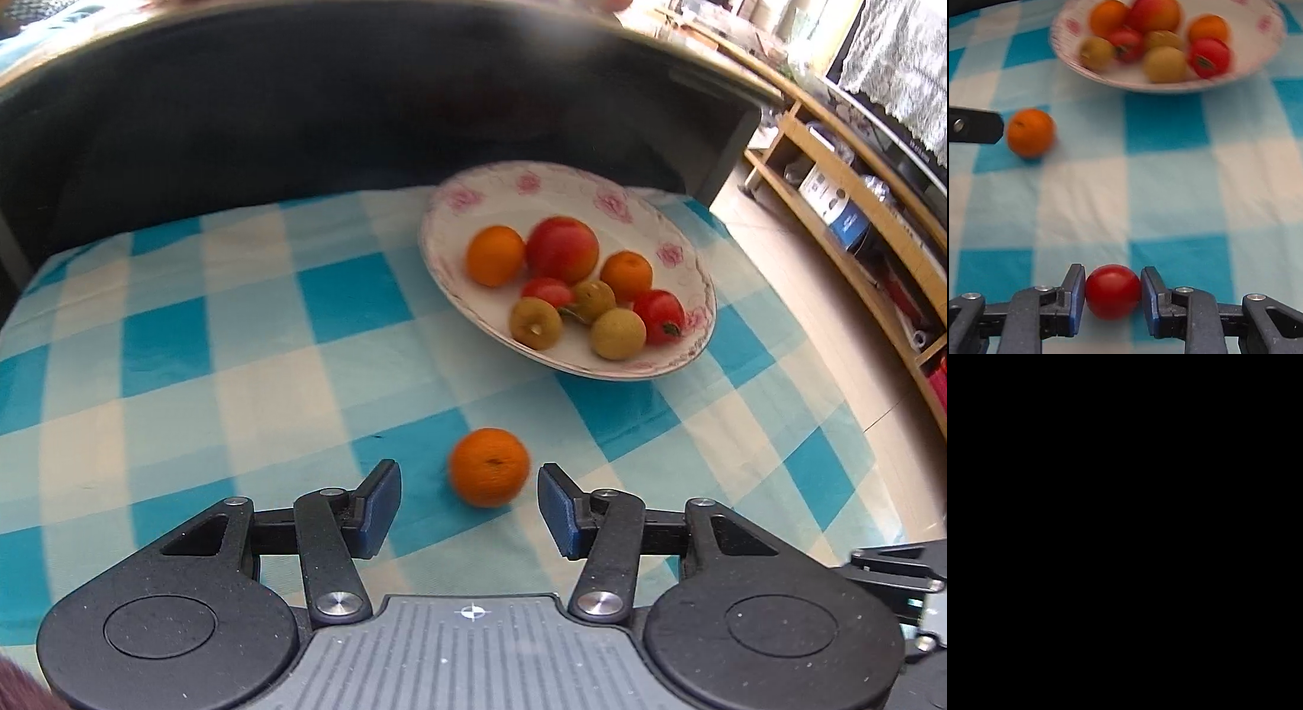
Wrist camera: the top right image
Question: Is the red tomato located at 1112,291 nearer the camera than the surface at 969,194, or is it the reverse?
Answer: The red tomato located at 1112,291 is nearer.

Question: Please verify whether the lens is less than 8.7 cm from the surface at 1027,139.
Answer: nope

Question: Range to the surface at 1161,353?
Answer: About 14.8 cm from the camera.

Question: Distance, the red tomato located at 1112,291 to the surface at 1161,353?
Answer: It's about 5.2 cm.

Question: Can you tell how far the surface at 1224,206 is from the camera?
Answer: Roughly 18.3 cm from the viewpoint.

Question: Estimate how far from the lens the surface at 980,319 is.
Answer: The depth is 7.8 cm.

